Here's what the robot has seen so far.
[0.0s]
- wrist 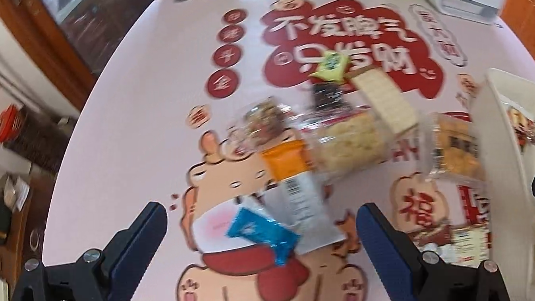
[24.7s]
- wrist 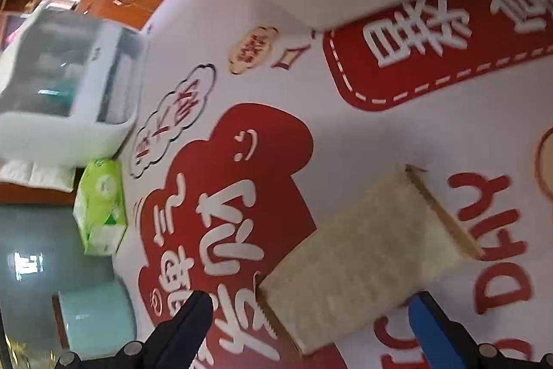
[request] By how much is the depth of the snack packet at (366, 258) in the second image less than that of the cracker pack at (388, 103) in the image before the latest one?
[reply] 6.5 in
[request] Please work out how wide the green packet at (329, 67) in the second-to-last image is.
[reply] 1.7 in
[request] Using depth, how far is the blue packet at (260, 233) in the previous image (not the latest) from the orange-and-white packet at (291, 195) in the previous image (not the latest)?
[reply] 1.9 in
